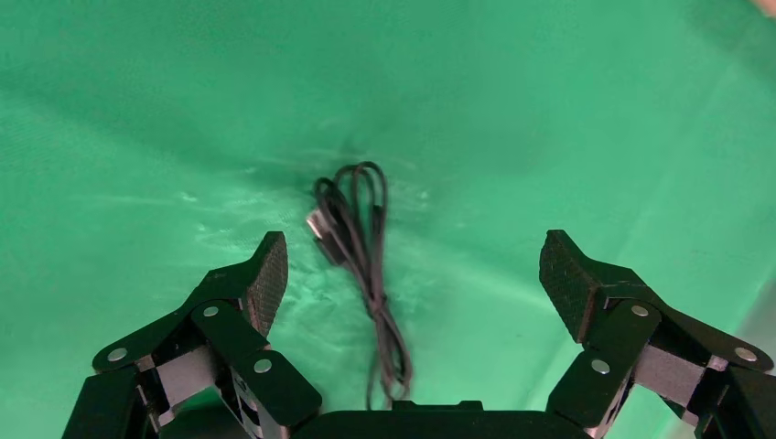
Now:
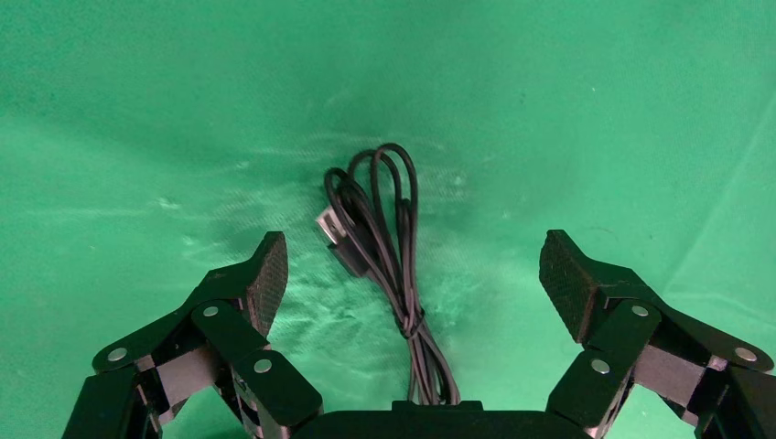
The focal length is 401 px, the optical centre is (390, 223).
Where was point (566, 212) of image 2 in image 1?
[512, 225]
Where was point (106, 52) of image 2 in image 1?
[149, 75]
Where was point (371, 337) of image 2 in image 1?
[343, 316]
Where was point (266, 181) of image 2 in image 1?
[267, 184]
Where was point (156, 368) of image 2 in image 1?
on the gripper
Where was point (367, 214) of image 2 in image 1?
[346, 216]
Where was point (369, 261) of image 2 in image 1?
[346, 254]
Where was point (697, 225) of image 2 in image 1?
[622, 243]
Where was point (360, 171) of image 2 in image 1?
[343, 181]
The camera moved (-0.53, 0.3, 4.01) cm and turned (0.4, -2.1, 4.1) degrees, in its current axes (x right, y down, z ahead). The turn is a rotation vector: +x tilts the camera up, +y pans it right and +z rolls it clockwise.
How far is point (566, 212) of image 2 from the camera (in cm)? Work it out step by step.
Match in image 1: (512, 225)
Lens distortion: small
With the camera's turn undone = (512, 225) rotated by (-0.4, 2.1, -4.1) degrees = (528, 218)
Disparity in x = 528 - 566 = -38 px
Pixels from centre = 528 - 390 = 138 px
Depth = (focal length * move right - pixels from centre * move ahead) / disparity = (401 * (-0.53) - 138 * 4.01) / (-38) = (-212.53 - 553.38) / (-38) = -765.91 / (-38) = 20.2 cm
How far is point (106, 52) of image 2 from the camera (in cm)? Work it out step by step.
Match in image 1: (149, 75)
Lens distortion: small
With the camera's turn undone = (149, 75) rotated by (-0.4, 2.1, -4.1) degrees = (160, 98)
Disparity in x = 160 - 106 = 54 px
Pixels from centre = 160 - 390 = -230 px
Depth = (focal length * move right - pixels from centre * move ahead) / disparity = (401 * (-0.53) - (-230) * 4.01) / 54 = (-212.53 - (-922.3)) / 54 = 709.77 / 54 = 13.1 cm
